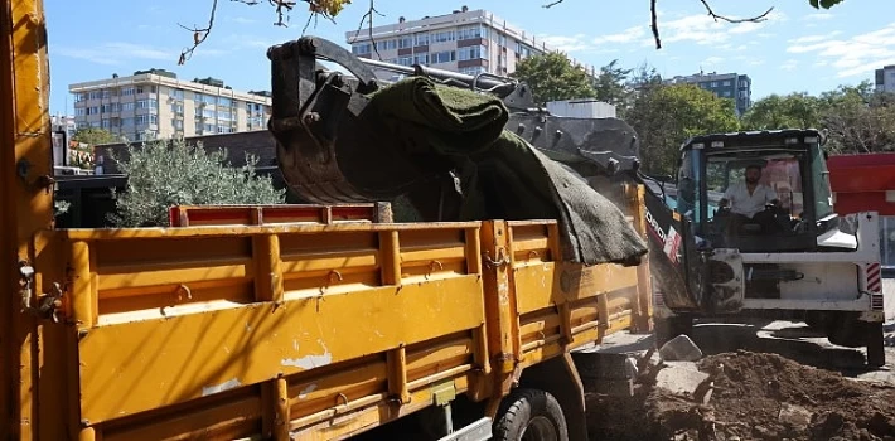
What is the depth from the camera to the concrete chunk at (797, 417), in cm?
618.0
